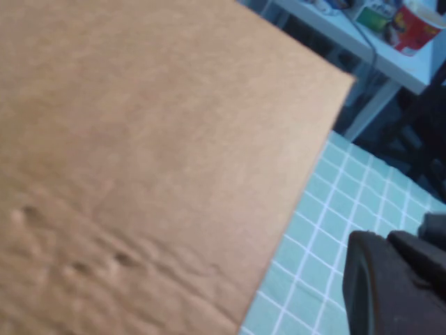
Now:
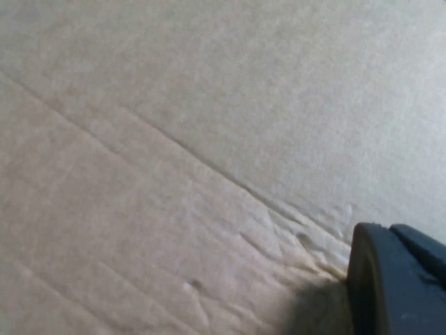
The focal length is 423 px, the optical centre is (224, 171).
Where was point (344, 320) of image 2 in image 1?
moved
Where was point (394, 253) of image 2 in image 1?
on the gripper
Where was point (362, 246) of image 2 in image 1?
on the gripper
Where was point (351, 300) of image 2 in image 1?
on the gripper
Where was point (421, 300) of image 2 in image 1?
on the gripper
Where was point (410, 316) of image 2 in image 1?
on the gripper
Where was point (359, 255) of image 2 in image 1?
on the gripper
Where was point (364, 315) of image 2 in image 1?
on the gripper
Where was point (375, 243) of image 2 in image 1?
on the gripper
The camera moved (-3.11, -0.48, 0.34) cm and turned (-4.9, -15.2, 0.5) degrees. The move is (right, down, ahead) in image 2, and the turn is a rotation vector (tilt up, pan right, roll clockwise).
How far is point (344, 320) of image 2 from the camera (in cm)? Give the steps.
Same point in image 1: it moved, so can't triangulate
Depth ≈ 11.5 cm
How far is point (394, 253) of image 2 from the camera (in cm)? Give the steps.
Same point in image 1: it moves with the camera, so can't triangulate
Depth ≈ 10.0 cm
